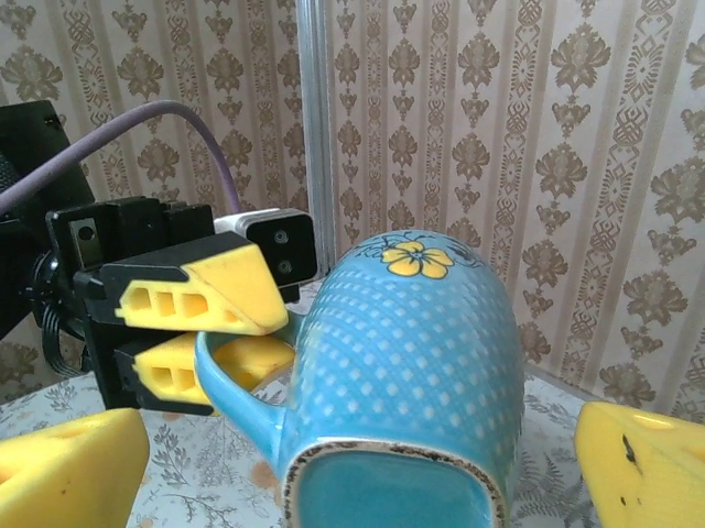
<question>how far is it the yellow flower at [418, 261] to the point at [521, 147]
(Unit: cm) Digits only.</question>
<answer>53.2</answer>
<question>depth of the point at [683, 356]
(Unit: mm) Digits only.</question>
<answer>516</answer>
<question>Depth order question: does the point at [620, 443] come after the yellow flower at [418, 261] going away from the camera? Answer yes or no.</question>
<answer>No</answer>
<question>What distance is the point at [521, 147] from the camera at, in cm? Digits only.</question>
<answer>59.7</answer>
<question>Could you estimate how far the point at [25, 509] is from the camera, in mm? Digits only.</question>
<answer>62</answer>
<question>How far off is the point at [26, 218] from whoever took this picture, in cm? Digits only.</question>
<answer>21.2</answer>
